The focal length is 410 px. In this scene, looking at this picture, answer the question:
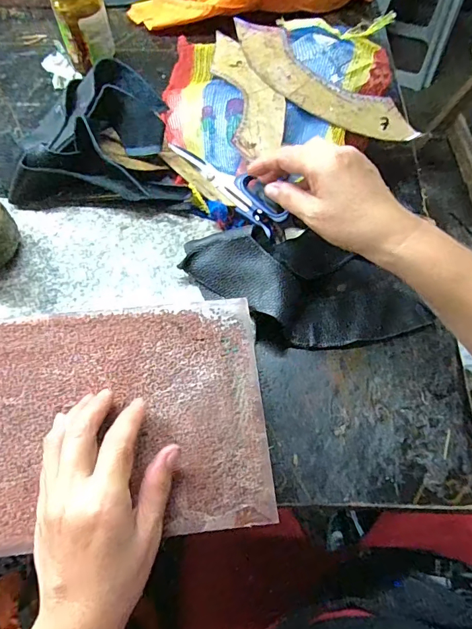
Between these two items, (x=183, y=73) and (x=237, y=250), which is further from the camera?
(x=183, y=73)

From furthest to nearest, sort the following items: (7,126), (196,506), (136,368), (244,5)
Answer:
(244,5) → (7,126) → (136,368) → (196,506)

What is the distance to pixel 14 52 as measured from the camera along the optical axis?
57.8cm

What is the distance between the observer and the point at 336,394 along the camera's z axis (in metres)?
0.367

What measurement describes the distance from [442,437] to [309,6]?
2.089ft

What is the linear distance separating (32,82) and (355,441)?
0.598 m

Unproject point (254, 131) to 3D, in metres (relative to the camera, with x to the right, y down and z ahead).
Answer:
(0.020, -0.200, 0.445)

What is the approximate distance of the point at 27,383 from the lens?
32.5 cm

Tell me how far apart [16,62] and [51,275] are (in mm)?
377

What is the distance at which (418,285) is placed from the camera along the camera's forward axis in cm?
29.8

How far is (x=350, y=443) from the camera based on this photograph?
0.349 meters

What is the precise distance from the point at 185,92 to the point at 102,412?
0.399 metres

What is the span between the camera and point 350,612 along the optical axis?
378 millimetres

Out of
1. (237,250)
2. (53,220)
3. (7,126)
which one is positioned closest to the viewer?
(237,250)

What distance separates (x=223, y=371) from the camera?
334 millimetres

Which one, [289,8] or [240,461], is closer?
[240,461]

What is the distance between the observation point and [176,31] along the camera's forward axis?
616mm

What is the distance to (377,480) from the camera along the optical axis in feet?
1.097

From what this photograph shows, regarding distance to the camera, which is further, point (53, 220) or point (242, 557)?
point (242, 557)

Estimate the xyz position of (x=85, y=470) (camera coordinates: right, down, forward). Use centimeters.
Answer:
(-9.4, 9.7, 25.4)

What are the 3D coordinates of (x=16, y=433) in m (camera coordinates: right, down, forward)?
(-0.167, 0.090, 0.309)

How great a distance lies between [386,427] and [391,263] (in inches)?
5.76

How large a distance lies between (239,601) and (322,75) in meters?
0.624
